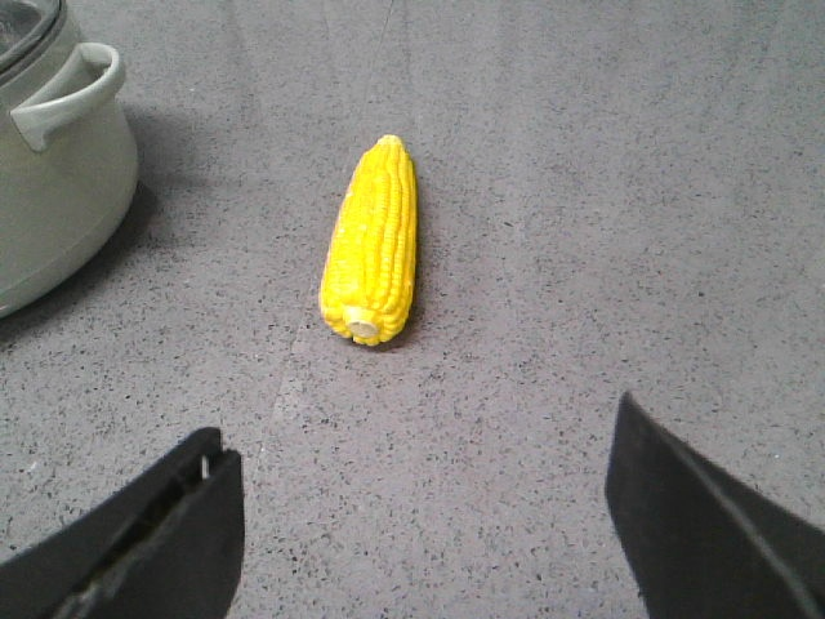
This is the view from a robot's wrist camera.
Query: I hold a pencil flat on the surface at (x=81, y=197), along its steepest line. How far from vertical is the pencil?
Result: 2 degrees
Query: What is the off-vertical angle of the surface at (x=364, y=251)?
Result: 87 degrees
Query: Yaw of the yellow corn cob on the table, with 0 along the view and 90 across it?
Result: 8 degrees
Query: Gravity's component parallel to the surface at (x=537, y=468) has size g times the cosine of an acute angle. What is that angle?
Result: 90 degrees
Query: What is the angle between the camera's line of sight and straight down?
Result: 41 degrees
